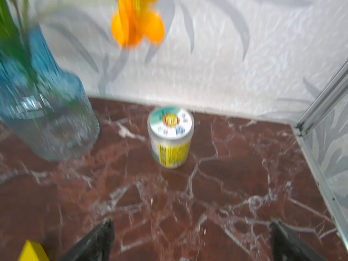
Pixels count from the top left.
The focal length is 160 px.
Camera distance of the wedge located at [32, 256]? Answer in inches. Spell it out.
eight inches
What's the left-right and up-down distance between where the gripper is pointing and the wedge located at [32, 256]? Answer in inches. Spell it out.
eight inches to the left, five inches down
